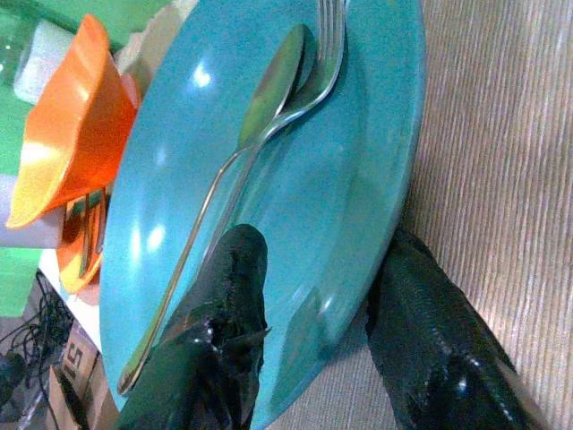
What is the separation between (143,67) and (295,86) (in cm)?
31.7

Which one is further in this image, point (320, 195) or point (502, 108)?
point (320, 195)

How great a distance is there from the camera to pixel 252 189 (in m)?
0.163

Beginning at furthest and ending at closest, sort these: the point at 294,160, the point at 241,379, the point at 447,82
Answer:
the point at 294,160
the point at 447,82
the point at 241,379

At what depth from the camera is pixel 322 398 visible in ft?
0.377

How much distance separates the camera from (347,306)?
81 mm

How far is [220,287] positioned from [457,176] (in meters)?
0.073

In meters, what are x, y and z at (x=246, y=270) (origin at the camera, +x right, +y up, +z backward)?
(-0.008, -0.012, -0.075)

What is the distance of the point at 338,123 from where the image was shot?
0.130 metres

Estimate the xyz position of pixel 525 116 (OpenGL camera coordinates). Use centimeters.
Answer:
(6.2, 2.5, -9.4)

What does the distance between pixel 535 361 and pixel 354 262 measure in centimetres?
4.5

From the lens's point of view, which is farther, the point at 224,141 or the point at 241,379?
the point at 224,141

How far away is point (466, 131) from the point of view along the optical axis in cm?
10.4

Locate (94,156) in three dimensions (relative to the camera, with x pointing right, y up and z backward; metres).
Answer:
(-0.147, 0.043, -0.279)

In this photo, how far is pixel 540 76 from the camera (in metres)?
0.093

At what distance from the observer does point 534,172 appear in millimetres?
89

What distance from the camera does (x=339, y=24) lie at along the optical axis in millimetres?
126

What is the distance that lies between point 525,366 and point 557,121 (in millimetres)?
58

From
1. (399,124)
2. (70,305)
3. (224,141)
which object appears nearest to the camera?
(399,124)

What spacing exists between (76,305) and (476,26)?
0.403 meters

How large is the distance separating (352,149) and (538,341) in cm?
7.3

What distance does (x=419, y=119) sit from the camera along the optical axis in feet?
0.273
